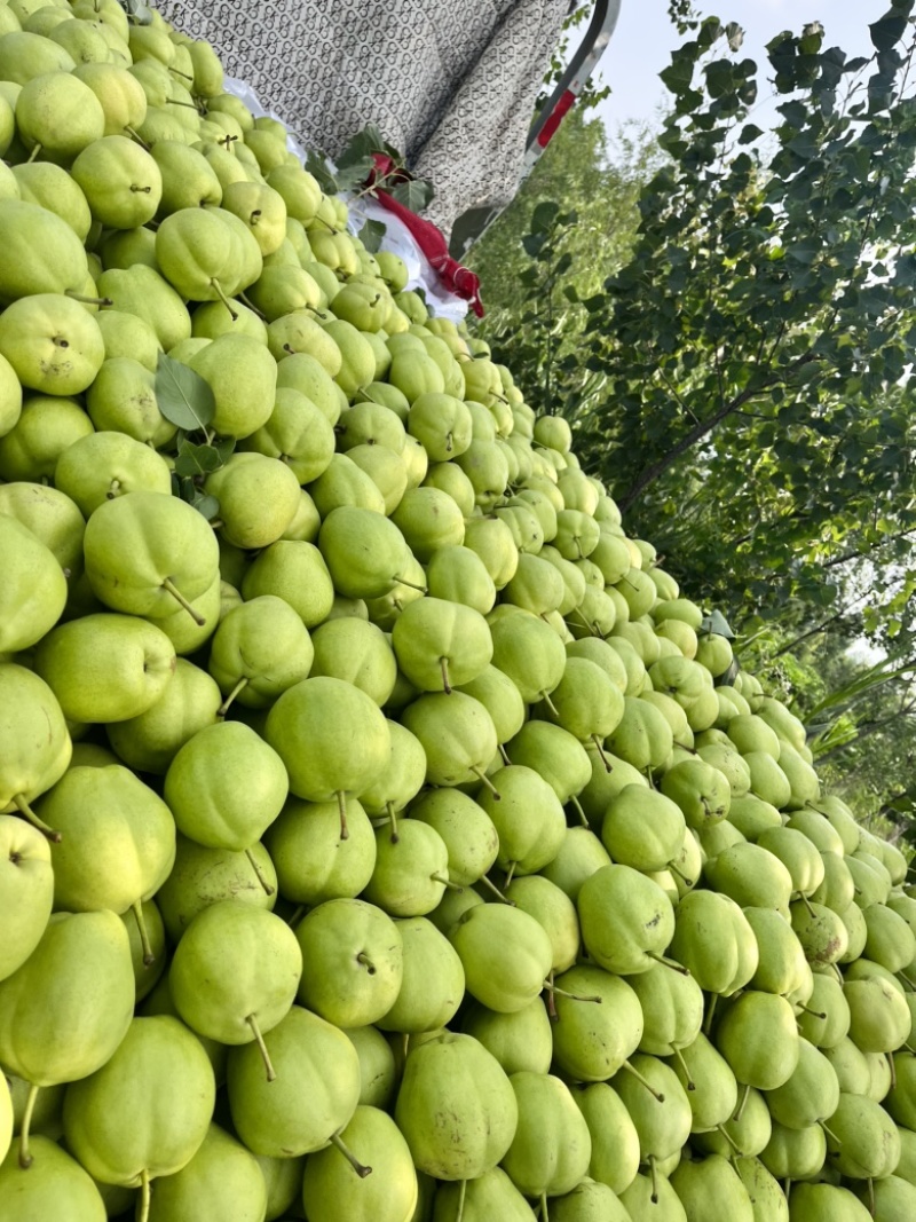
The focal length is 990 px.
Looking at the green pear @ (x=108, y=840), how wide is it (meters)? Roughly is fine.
0.06
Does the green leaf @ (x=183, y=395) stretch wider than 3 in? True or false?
False.
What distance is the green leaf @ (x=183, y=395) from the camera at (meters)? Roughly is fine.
0.66
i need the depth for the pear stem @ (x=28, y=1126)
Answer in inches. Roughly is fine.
18
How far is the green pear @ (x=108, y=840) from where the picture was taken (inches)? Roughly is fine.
20
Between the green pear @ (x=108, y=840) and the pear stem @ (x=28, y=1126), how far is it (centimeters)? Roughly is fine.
13
